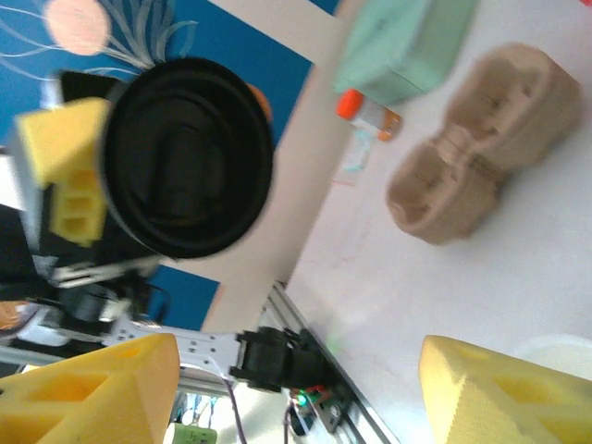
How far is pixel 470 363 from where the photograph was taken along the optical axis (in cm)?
7.5

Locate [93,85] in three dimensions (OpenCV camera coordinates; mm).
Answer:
(-126, -86, 227)

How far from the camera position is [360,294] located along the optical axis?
57.9 cm

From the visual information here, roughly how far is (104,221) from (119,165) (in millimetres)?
59

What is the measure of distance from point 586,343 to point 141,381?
10.16 inches

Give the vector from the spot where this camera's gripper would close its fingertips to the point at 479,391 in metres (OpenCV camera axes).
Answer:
(0.032, -0.003, -0.029)

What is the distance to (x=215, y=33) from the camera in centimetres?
72.2

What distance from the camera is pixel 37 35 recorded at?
63.5 centimetres

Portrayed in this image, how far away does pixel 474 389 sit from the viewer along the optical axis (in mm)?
67

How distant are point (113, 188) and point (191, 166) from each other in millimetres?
40

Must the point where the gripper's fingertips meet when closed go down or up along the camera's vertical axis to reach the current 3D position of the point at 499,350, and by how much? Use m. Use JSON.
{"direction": "down", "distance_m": 0.092}

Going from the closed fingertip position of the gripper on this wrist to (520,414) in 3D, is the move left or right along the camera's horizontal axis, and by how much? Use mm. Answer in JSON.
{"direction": "right", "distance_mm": 35}

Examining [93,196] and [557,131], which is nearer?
[93,196]

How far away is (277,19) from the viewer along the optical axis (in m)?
0.754

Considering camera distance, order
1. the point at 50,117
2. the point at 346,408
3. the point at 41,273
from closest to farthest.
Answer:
the point at 50,117 → the point at 41,273 → the point at 346,408

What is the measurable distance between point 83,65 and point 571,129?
0.761m

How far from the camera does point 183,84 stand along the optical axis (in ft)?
0.516

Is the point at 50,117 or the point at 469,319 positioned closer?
the point at 50,117

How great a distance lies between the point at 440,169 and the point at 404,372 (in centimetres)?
25.1

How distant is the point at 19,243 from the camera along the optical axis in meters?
0.237

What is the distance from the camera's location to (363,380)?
0.503 m

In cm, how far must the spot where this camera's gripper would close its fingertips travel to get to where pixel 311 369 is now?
50.8

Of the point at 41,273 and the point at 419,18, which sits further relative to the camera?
the point at 419,18

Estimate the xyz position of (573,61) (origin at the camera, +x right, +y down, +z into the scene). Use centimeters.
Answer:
(30.4, -17.5, 39.3)

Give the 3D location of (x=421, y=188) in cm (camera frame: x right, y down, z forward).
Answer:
(15.7, -4.2, 44.8)

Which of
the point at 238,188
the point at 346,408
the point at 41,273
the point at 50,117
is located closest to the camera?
the point at 50,117

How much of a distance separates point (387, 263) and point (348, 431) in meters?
0.240
